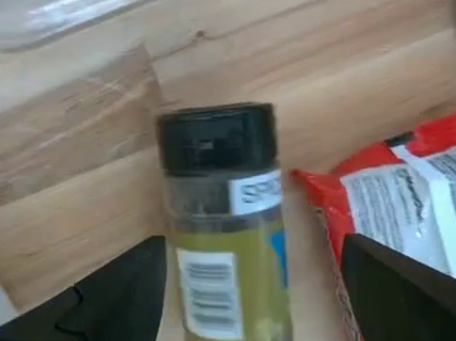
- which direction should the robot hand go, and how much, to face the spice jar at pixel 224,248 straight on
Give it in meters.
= left by 0.010 and down by 0.010
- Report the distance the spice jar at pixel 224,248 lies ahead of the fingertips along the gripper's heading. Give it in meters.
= 0.016
